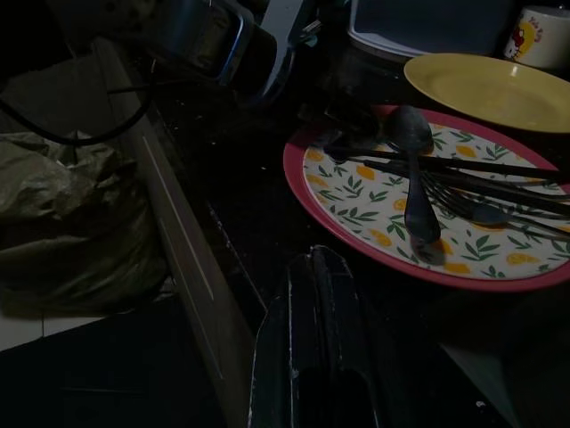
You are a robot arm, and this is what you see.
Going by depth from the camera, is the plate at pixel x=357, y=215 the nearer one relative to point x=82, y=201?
yes
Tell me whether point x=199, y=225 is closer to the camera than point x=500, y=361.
no
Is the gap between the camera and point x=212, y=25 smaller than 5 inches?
no
